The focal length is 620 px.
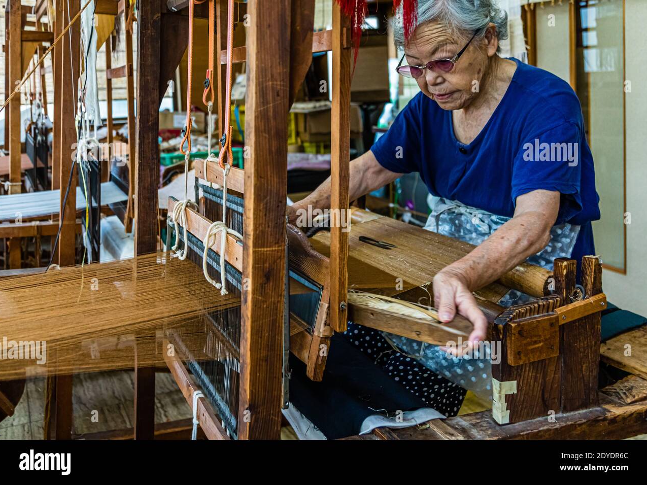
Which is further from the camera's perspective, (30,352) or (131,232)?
(131,232)

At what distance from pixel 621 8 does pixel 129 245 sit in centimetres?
278

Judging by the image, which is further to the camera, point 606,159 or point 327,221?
point 606,159

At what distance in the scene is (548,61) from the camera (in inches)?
149

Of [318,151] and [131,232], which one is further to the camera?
[318,151]

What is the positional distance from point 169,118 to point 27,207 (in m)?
4.01

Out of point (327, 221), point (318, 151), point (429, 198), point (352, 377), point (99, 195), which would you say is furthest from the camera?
point (318, 151)

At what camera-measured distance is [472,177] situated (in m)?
1.89

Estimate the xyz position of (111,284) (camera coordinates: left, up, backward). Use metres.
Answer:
(0.54, -0.11, -1.59)

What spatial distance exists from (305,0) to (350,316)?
625mm

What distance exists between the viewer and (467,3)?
1580 millimetres

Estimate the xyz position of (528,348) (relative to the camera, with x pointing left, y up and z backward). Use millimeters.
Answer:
(-408, -211, -1242)

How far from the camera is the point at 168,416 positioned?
2.86 m

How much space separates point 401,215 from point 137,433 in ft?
13.7

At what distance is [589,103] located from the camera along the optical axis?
3.60 metres

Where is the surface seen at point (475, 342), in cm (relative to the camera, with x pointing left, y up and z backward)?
(-28, -19, -116)

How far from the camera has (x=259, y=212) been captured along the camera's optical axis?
3.59 feet

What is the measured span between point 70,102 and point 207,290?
1.67 m

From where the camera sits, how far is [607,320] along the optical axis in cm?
175

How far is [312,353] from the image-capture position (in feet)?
4.42

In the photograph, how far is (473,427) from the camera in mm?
1321

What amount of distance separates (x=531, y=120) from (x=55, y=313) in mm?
1279

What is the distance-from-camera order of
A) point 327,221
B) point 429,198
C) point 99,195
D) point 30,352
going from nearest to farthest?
point 30,352 < point 327,221 < point 99,195 < point 429,198
